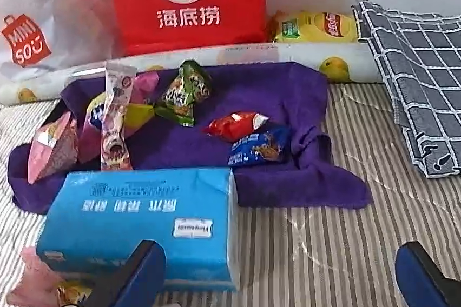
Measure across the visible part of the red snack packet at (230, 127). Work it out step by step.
Actual size ≈ 5.2 cm
Opposite edges: (214, 136), (259, 113)
Apparent size = √((259 - 214)² + (136 - 113)²) = 51 px
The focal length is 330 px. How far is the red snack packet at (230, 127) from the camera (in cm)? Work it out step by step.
Depth = focal length · actual size / apparent size = 330 · 5.2 / 51 = 33.6 cm
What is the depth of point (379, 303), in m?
0.230
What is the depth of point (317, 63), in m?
0.434
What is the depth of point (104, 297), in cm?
7.5
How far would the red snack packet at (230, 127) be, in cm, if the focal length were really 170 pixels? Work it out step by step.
Depth = focal length · actual size / apparent size = 170 · 5.2 / 51 = 17.3 cm
